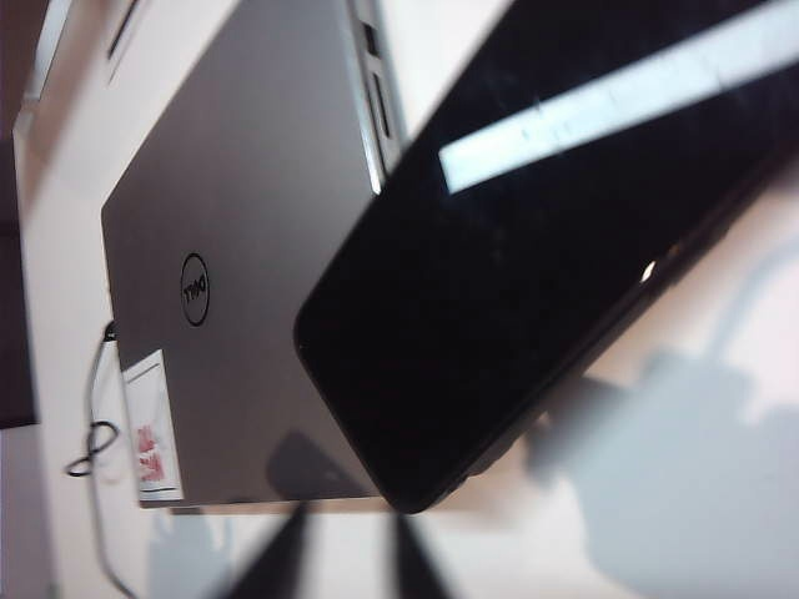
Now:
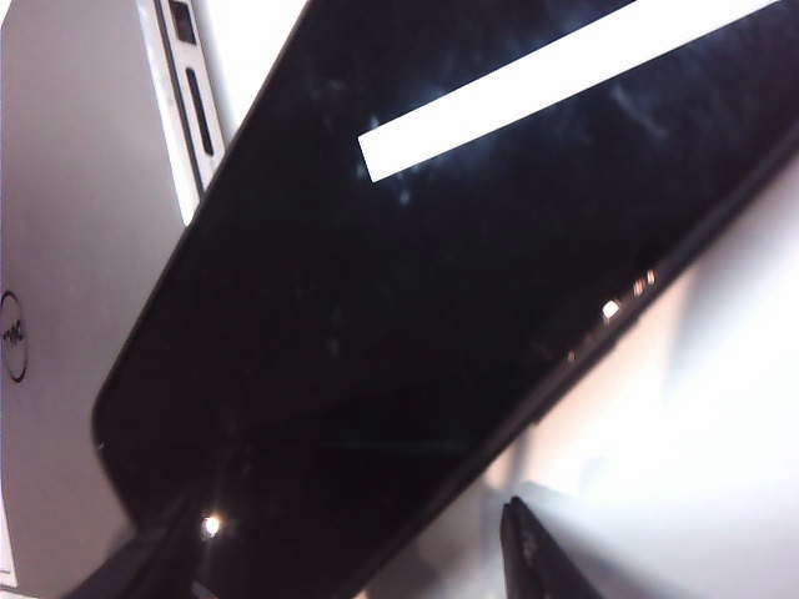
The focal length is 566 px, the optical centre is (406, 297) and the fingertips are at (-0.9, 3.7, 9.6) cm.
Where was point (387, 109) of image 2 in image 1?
[547, 89]
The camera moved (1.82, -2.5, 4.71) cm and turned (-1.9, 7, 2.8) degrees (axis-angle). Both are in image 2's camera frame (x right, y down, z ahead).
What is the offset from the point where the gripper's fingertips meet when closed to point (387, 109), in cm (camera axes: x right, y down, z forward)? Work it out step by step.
Same point in image 1: (547, 89)
Lens distortion: small
With the camera's turn undone = (547, 89) rotated by (1.9, -7, -2.8) degrees = (466, 67)
Disparity in x = 466 - 387 = 79 px
Pixels from centre = 466 - 406 = 60 px
Depth = (focal length × move right - pixels from centre × move ahead) / disparity = (566 × 1.82 - 60 × 4.71) / 79 = (1030.12 - 282.6) / 79 = 747.52 / 79 = 9.5 cm
Right of the camera = (x - centre x) × depth / focal length = (387 - 406) × 9.5 / 566 = -0.3 cm
Down from the camera = (y - centre y) × depth / focal length = (109 - 297) × 9.5 / 566 = -3.2 cm
Offset = (right, down, depth) - fingertips = (-0.3, -3.2, 9.5) - (-0.9, 3.7, 9.6) = (0.6, -6.9, -0.1) cm
Between the fingers? no
